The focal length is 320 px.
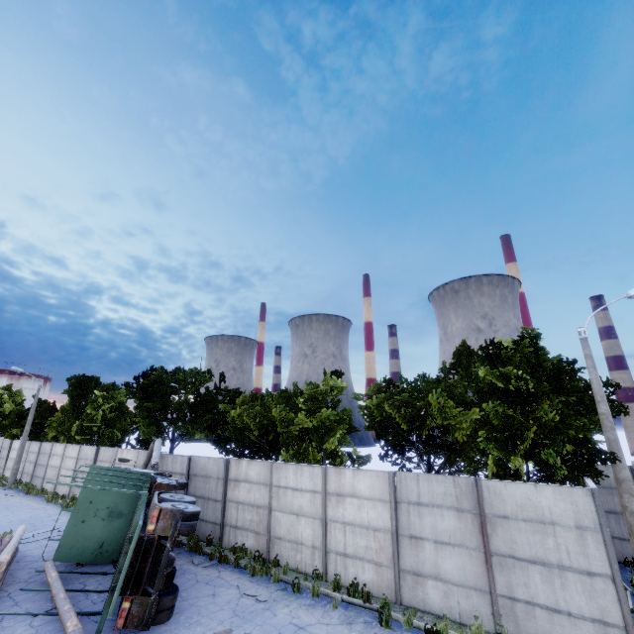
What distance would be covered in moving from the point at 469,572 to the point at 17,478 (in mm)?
40381

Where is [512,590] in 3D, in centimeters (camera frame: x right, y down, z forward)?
(521, 730, 845)

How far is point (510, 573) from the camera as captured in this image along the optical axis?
8.57 metres

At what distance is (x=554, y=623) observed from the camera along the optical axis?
786cm

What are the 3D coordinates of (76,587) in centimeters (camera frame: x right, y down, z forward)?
(-810, 913, 1069)

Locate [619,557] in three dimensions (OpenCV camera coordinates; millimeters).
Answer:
(12560, 9970, 13156)

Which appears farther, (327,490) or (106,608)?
(327,490)

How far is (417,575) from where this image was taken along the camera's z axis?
387 inches

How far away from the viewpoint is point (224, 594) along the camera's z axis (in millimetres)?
10336

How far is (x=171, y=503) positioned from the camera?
10.2m

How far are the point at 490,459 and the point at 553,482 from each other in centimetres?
194

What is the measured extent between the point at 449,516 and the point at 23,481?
38.3 metres

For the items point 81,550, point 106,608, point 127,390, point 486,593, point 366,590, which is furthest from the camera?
point 127,390

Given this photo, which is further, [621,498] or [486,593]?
[621,498]

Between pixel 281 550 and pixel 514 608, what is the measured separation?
26.3 feet

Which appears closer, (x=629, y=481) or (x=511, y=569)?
(x=511, y=569)

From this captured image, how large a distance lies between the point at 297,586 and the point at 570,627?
24.5 feet

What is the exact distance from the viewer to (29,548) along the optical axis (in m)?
14.1

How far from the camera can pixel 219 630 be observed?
8.52 meters

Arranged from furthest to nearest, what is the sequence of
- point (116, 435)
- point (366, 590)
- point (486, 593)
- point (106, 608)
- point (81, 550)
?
1. point (116, 435)
2. point (81, 550)
3. point (366, 590)
4. point (486, 593)
5. point (106, 608)

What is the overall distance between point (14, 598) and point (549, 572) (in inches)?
621

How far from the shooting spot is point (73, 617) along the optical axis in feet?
27.3

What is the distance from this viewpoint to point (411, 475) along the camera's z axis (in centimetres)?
1090
